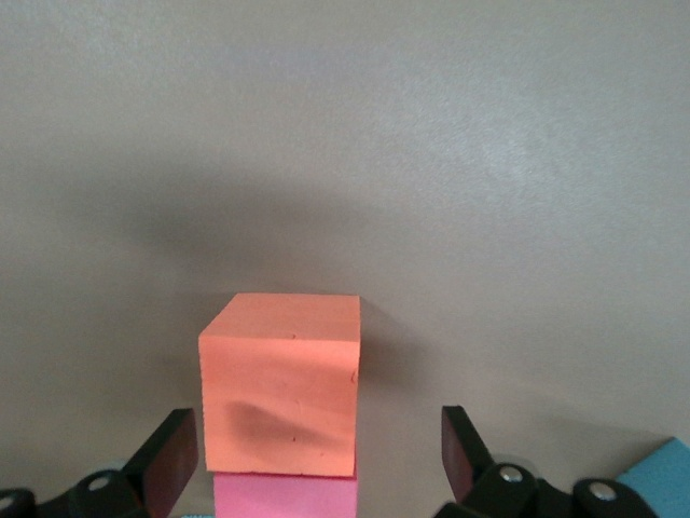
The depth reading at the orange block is 0.154 metres.
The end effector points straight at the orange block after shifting 0.015 metres to the left and 0.026 metres up.
